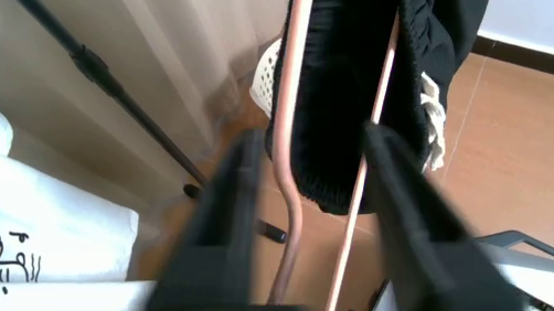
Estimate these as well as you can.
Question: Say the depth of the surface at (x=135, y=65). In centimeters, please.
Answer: Its depth is about 85.8 cm.

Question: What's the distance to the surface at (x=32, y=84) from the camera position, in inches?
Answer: Maybe 25.5 in.

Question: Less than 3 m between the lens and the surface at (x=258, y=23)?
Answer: yes

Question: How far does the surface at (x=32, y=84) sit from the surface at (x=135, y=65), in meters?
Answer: They're about 0.249 m apart.

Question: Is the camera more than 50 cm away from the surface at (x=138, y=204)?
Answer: yes

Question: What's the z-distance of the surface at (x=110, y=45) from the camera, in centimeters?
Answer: About 77.5 cm.

